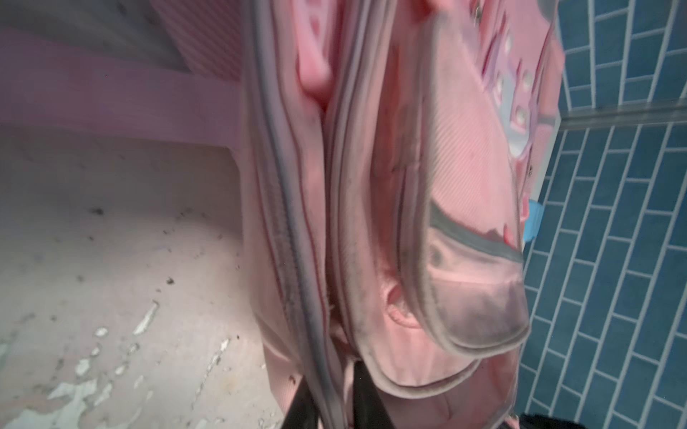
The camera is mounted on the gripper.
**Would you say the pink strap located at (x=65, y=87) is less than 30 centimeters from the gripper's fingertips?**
Yes

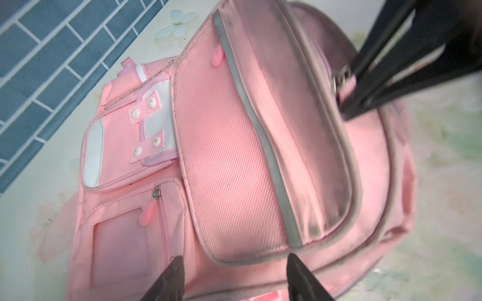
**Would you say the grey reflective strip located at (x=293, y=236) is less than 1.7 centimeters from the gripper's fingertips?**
No

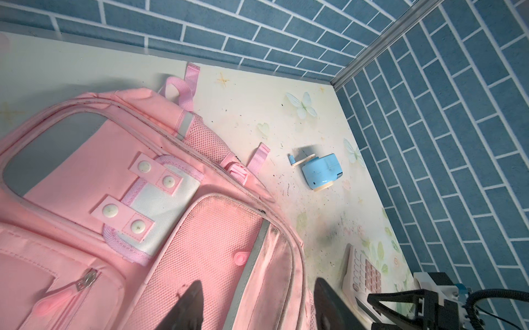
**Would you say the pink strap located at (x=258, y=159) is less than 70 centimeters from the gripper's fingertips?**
Yes

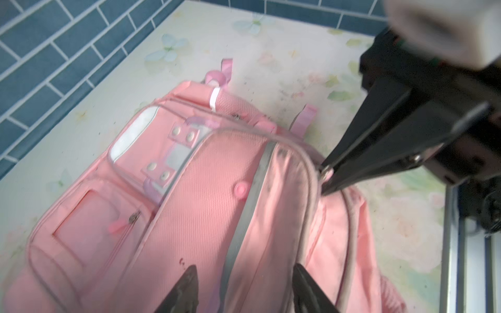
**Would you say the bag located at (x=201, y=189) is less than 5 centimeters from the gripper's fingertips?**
No

